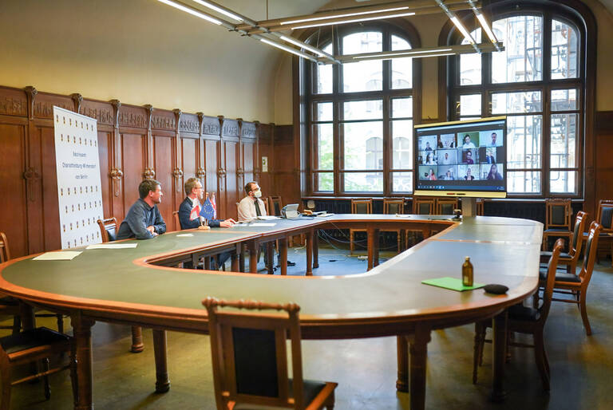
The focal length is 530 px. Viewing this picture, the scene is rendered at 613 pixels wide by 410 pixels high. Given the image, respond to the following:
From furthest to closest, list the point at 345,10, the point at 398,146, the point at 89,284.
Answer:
the point at 398,146 → the point at 345,10 → the point at 89,284

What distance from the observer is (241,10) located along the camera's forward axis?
7859 mm

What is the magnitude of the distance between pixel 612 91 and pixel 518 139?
5.05 ft

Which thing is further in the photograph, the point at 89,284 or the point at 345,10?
the point at 345,10

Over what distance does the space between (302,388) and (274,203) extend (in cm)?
764

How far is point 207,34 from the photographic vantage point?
796cm

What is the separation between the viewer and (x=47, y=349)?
285cm

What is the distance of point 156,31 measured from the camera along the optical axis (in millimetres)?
7137

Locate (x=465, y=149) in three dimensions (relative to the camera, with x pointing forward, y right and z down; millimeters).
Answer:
(7023, 2127, -741)

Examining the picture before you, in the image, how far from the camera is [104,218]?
256 inches

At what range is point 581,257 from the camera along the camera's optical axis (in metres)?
8.14

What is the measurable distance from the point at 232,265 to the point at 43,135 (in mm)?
2653

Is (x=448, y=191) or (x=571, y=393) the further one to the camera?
(x=448, y=191)

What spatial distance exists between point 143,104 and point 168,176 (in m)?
1.08

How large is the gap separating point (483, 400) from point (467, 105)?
691 centimetres

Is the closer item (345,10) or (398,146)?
(345,10)

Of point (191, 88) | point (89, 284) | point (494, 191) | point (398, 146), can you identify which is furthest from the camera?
point (398, 146)

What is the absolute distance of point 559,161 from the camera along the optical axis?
28.6 ft

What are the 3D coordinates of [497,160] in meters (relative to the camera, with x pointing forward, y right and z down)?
(6.74, 2.45, -0.57)

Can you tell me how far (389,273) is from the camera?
3027 millimetres

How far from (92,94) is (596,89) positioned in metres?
7.44

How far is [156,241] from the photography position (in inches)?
186

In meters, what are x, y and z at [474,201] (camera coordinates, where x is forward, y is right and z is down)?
(7.20, 2.30, -0.05)
